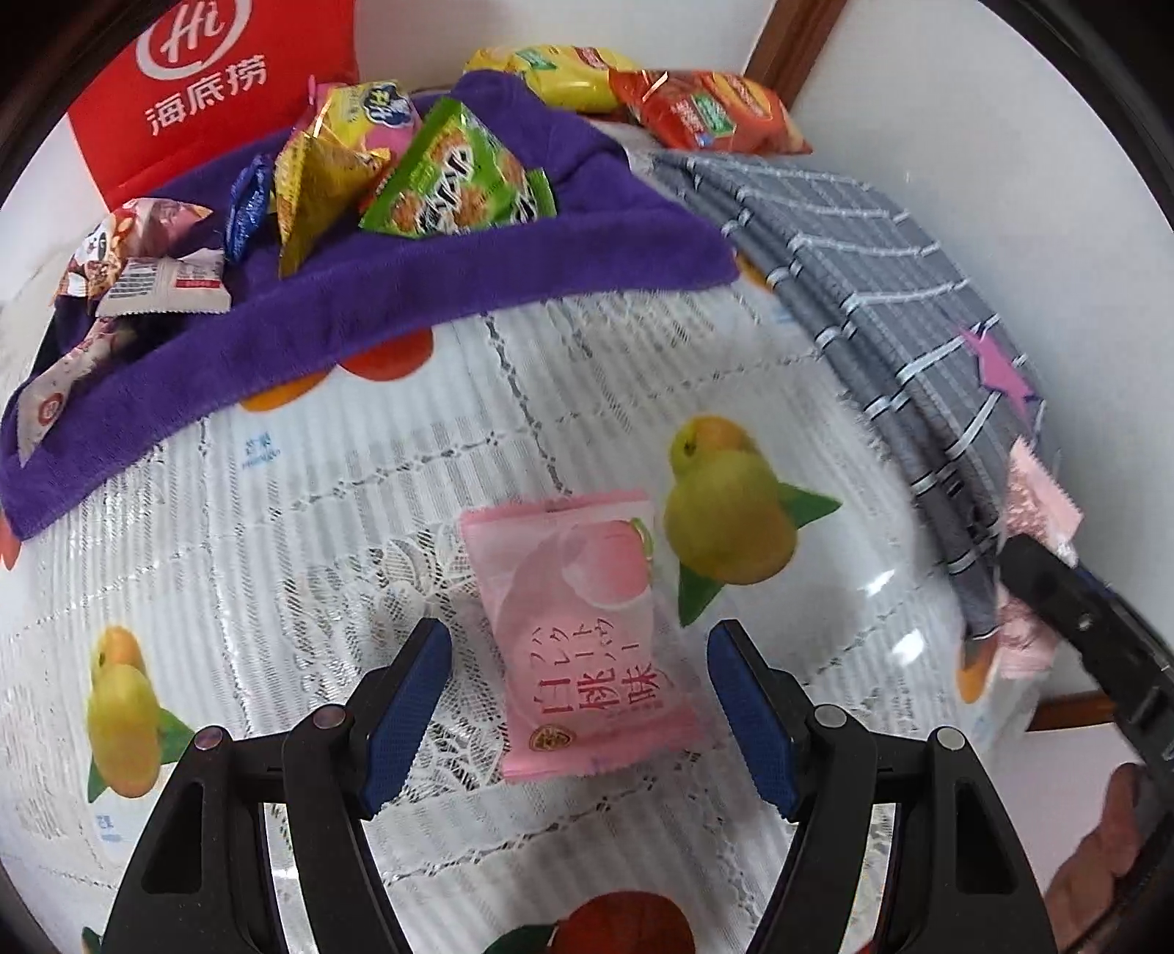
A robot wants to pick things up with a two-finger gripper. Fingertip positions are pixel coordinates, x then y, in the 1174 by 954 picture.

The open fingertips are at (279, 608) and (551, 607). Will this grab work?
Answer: No

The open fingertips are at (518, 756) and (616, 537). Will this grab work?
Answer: No

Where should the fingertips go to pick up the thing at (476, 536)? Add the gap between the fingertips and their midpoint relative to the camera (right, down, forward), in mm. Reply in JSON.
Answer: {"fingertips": [[454, 665], [677, 624]], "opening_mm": 65, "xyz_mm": [-3, 38, 121]}

